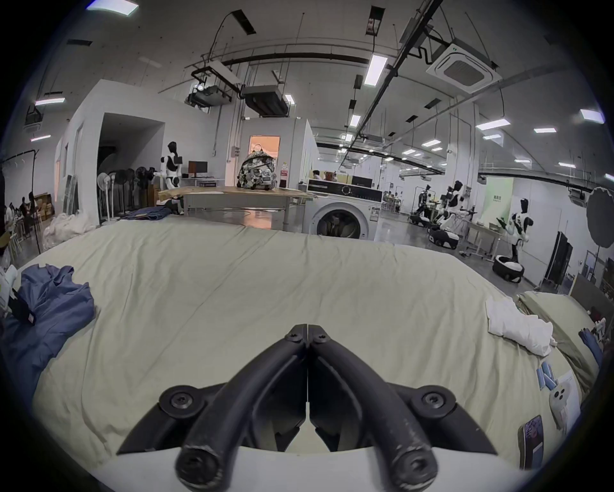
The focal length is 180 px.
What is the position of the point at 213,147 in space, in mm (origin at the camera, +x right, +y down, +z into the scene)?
(-3196, -3353, 5093)

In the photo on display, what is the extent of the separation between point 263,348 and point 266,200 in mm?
1015

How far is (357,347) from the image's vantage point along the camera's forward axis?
0.913 feet

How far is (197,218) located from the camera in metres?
0.93

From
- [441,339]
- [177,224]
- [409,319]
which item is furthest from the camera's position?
[177,224]

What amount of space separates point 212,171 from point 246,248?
6.13 metres

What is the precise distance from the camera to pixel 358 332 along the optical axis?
12.26 inches

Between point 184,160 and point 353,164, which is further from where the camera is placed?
point 353,164

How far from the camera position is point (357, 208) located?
1.33 metres

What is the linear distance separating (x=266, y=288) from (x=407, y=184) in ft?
25.81

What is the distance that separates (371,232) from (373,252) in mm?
717

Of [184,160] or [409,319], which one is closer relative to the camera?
[409,319]

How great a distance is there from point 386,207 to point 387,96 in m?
4.81

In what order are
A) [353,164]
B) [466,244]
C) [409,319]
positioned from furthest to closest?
[353,164]
[466,244]
[409,319]

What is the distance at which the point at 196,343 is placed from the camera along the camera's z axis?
0.777 feet

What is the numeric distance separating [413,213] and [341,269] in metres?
6.84

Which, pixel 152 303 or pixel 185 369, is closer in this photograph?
pixel 185 369

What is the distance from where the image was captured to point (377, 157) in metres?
6.79

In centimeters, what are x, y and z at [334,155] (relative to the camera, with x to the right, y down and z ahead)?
(123.3, -401.2, 739.5)

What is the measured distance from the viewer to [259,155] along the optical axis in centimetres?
117.2

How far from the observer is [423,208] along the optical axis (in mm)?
5703

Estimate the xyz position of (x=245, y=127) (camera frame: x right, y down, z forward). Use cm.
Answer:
(-226.5, -433.4, 552.5)

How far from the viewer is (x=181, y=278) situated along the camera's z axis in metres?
0.39
